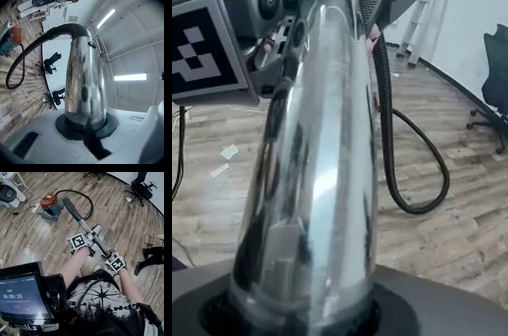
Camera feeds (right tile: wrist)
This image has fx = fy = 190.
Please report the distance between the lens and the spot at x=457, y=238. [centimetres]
About 107 cm
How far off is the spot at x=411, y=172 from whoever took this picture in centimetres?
About 136 cm
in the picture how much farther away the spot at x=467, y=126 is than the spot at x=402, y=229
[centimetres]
About 82 cm
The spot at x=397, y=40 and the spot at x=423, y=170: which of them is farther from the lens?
The spot at x=397, y=40
